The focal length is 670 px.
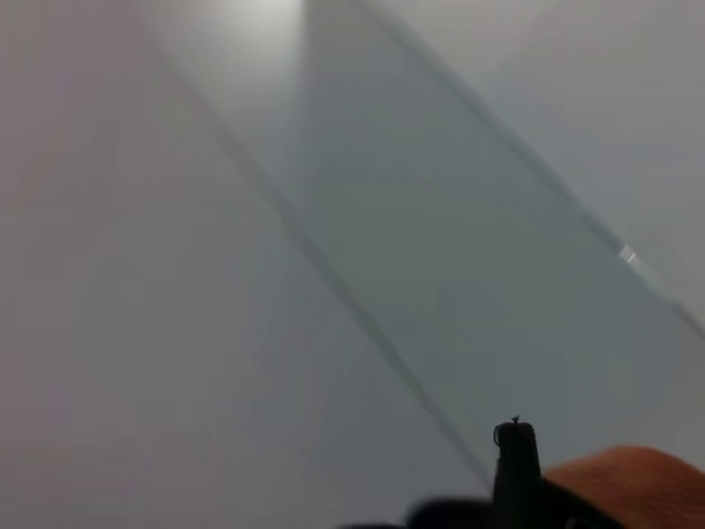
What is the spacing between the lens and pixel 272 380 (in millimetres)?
589

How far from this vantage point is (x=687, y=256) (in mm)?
774

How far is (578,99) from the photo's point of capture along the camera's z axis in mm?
811

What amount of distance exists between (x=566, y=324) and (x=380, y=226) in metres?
0.23

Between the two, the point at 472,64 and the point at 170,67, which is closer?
the point at 170,67

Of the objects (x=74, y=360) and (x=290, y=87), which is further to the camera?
(x=290, y=87)

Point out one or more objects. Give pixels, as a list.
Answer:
- orange strap [628, 481]

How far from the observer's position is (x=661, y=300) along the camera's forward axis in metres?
0.80

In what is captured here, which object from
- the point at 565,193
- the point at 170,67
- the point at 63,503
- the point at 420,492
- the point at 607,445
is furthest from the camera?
the point at 565,193

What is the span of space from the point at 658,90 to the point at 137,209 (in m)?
0.57

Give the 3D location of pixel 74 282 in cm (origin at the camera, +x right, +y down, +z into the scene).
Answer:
(-23.5, 1.3, 58.7)

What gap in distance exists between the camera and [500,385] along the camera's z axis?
0.66 metres

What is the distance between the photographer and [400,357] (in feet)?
2.10

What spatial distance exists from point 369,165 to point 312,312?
202 mm

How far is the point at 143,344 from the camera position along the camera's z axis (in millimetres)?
575

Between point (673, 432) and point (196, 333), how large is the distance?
1.602 ft

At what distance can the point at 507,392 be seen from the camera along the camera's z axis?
656mm

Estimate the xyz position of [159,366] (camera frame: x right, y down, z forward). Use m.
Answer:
(-0.157, 0.084, 0.570)
